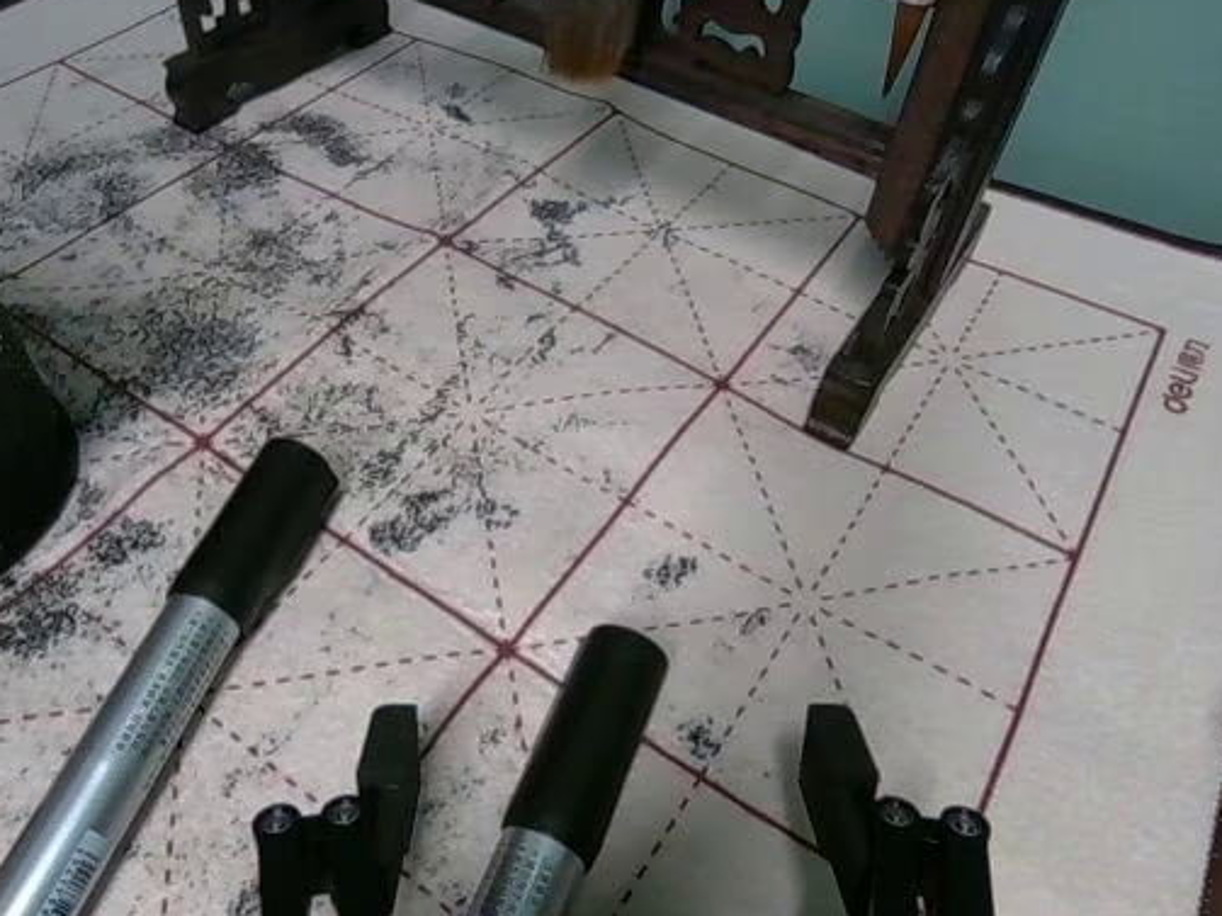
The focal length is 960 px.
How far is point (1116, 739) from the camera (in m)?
0.200
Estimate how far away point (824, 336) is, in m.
0.280
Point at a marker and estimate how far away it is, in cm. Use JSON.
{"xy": [258, 543], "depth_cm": 21.0}
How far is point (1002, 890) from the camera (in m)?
0.180
